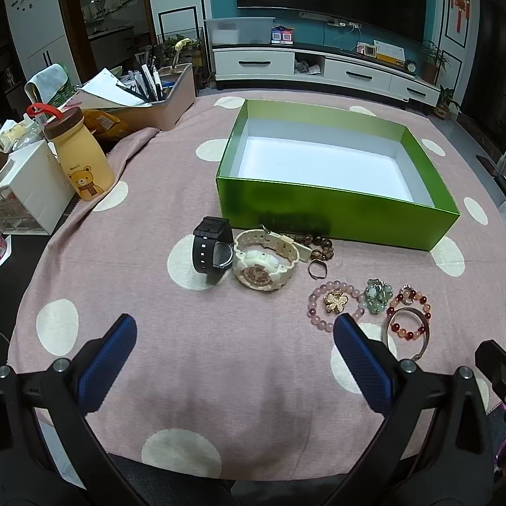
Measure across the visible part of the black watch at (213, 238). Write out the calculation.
Physical span ≈ 5.0 cm
Endpoints: (211, 274), (215, 217)
Span in pixels = √((215 - 211)² + (274 - 217)²) = 57 px
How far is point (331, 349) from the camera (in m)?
0.19
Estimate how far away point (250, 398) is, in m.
0.17
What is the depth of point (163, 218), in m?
0.29
